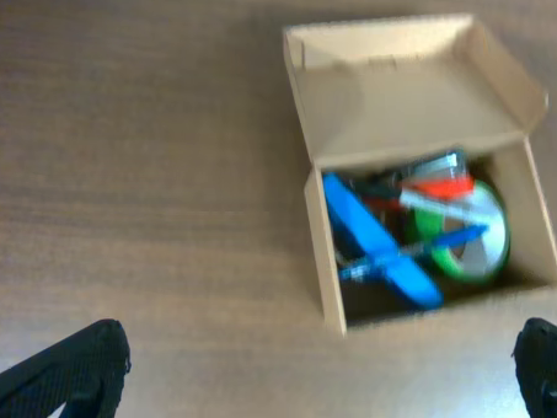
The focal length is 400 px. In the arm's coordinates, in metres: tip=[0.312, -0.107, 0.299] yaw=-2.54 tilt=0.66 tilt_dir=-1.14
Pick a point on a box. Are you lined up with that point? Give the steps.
Box: pixel (414, 87)
Where the gripper would land if lowered straight down: (285, 289)
Gap right in the image ≈ 0.117 m
Gap up in the image ≈ 0.192 m
Image right, in the arm's axes = (cos(yaw), sin(yaw)) = (cos(-2.54), sin(-2.54)) = (-0.824, -0.566)
Image up, in the arm's axes = (-sin(yaw), cos(yaw)) = (0.566, -0.824)
Move = gap right × image right + gap up × image up = 0.117 × (-0.824, -0.566) + 0.192 × (0.566, -0.824) = (0.012, -0.224) m
New position = tip + move = (0.312, -0.107) + (0.012, -0.224) = (0.324, -0.331) m
Distance to move = √(0.012² + (-0.224)²) = 0.224 m
Lined up (within 0.02 m)? 0.224 ≥ 0.02, so no
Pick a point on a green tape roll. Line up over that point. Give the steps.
Green tape roll: pixel (475, 268)
Where the gripper would land if lowered straight down: (285, 289)
Gap right in the image ≈ 0.170 m
Gap up in the image ≈ 0.020 m
Image right, in the arm's axes = (cos(yaw), sin(yaw)) = (cos(-2.54), sin(-2.54)) = (-0.824, -0.566)
Image up, in the arm's axes = (-sin(yaw), cos(yaw)) = (0.566, -0.824)
Move = gap right × image right + gap up × image up = 0.170 × (-0.824, -0.566) + 0.020 × (0.566, -0.824) = (-0.129, -0.113) m
New position = tip + move = (0.312, -0.107) + (-0.129, -0.113) = (0.183, -0.220) m
Distance to move = √((-0.129)² + (-0.113)²) = 0.171 m
Lined up before the move (within 0.02 m)? 0.171 ≥ 0.02, so no
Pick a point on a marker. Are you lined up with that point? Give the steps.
Marker: pixel (363, 268)
Where the gripper would land if lowered straight down: (285, 289)
Gap right in the image ≈ 0.060 m
Gap up in the image ≈ 0.020 m
Image right, in the arm's axes = (cos(yaw), sin(yaw)) = (cos(-2.54), sin(-2.54)) = (-0.824, -0.566)
Image up, in the arm's axes = (-sin(yaw), cos(yaw)) = (0.566, -0.824)
Move = gap right × image right + gap up × image up = 0.060 × (-0.824, -0.566) + 0.020 × (0.566, -0.824) = (-0.038, -0.050) m
New position = tip + move = (0.312, -0.107) + (-0.038, -0.050) = (0.274, -0.157) m
Distance to move = √((-0.038)² + (-0.050)²) = 0.063 m
Lined up (within 0.02 m)? 0.063 ≥ 0.02, so no
